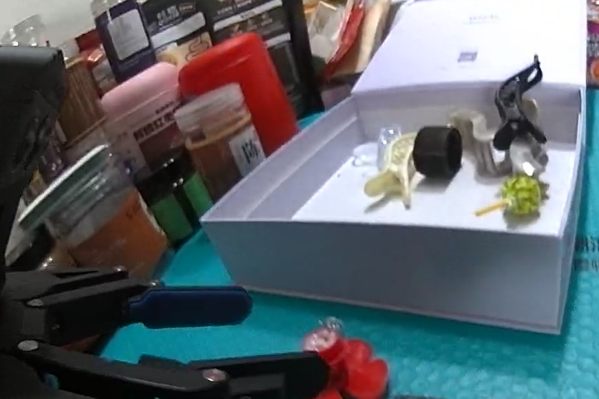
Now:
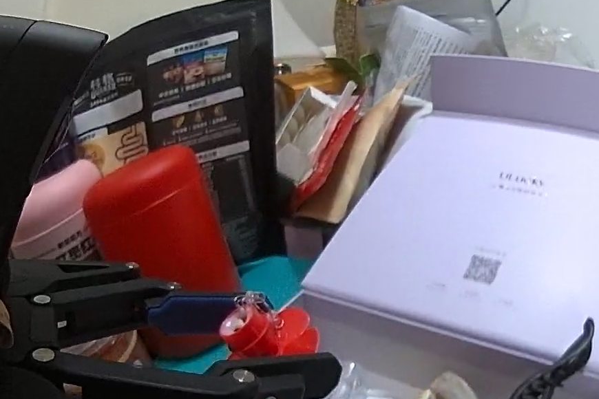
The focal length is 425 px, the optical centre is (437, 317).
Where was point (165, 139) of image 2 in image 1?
[227, 41]
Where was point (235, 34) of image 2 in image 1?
out of view
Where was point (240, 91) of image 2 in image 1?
[280, 1]
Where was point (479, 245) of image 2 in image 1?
[462, 48]
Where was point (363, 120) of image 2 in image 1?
[369, 10]
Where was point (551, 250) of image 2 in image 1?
[508, 41]
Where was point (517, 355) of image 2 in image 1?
[497, 86]
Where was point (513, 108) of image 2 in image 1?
out of view
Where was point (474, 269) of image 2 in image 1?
[463, 57]
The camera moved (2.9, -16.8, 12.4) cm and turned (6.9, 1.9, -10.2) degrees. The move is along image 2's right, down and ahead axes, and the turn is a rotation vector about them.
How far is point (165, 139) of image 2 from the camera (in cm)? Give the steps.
Same point in image 1: (227, 41)
Lens distortion: too large to triangulate
Estimated depth ≈ 28.7 cm
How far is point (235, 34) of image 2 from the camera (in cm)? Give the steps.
Same point in image 1: out of view, so can't triangulate
Estimated depth ≈ 27.1 cm
